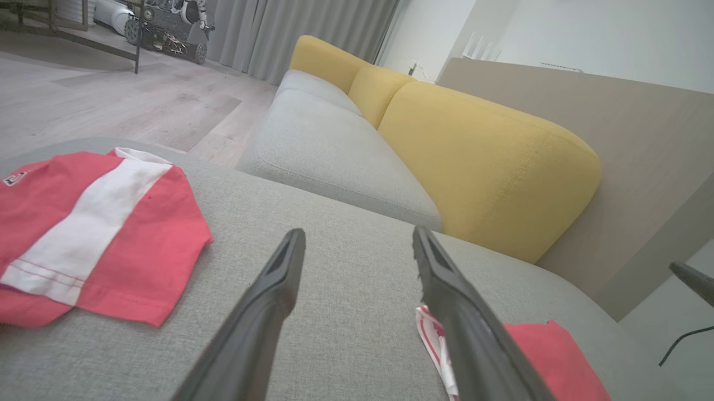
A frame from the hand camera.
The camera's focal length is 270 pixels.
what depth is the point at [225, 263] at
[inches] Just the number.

10.1

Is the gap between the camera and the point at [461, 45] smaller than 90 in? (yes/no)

Yes.

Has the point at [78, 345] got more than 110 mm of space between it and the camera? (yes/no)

Yes.

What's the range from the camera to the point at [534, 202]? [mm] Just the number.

695

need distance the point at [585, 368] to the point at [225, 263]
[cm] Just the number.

41.3

